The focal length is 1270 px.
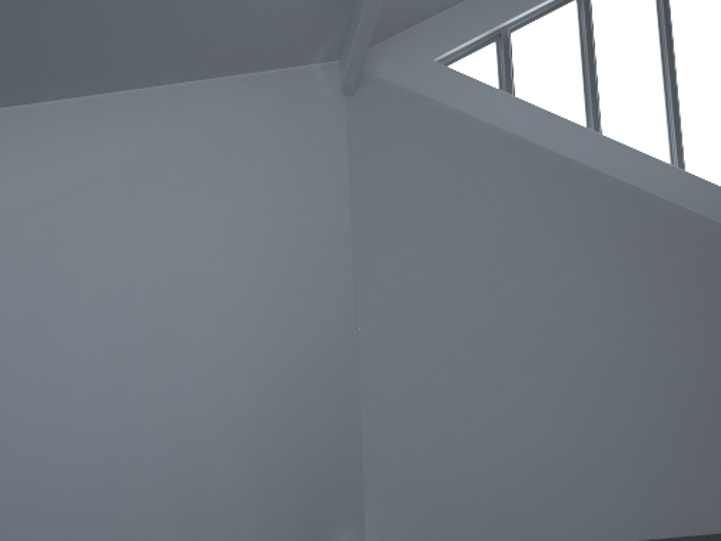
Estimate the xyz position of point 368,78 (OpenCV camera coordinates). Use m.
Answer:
(0.10, -2.38, 15.62)

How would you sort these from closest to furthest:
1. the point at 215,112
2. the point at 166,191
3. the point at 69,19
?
1. the point at 69,19
2. the point at 166,191
3. the point at 215,112

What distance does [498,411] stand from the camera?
51.0ft

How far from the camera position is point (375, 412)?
15.0 meters

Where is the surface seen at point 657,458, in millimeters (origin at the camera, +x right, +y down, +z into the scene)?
(3777, 2390, 16126)

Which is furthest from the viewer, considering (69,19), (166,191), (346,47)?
(346,47)

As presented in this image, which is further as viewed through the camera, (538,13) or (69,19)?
(538,13)

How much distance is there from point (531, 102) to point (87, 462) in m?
8.59

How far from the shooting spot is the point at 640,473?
1603 cm

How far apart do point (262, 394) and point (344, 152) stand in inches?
137

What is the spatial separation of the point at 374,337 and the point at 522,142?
3.26 meters

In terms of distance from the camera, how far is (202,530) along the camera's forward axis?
12.1m

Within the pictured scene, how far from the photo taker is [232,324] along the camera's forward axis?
1290 cm

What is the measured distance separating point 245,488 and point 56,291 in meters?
3.21

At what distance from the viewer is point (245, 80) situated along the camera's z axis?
539 inches

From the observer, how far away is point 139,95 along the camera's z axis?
1217cm

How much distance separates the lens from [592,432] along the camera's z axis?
15889 millimetres

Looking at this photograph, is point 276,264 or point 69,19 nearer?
point 69,19

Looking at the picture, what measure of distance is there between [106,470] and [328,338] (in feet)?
13.2

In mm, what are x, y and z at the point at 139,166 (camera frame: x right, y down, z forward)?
(-2050, -967, 11847)

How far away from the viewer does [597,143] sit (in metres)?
16.5

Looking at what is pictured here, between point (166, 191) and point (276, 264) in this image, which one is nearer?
point (166, 191)

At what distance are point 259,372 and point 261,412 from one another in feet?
1.34
